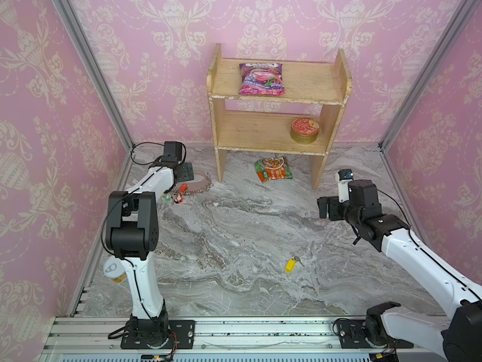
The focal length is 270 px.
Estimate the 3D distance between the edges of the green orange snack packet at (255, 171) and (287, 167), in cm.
13.9
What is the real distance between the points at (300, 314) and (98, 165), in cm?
88.8
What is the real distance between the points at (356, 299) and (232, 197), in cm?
53.8
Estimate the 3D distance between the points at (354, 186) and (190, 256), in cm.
57.1
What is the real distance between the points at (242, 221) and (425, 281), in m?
0.60
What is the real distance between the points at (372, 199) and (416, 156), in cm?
58.4
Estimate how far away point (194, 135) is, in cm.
124.4
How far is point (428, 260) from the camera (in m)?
0.49
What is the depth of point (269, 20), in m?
0.86
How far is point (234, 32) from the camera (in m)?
0.88
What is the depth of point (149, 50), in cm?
93.8
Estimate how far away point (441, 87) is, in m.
0.93
